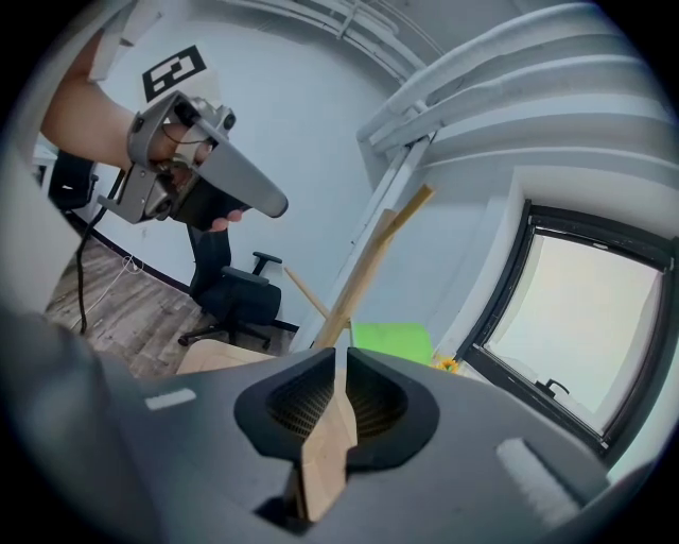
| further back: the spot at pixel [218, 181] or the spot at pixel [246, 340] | spot at pixel [246, 340] |
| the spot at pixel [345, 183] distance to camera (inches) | 52.7 |
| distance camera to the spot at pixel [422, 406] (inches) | 1.8 |
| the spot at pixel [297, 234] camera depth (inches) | 52.1 |
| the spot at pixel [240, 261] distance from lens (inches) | 47.9 |
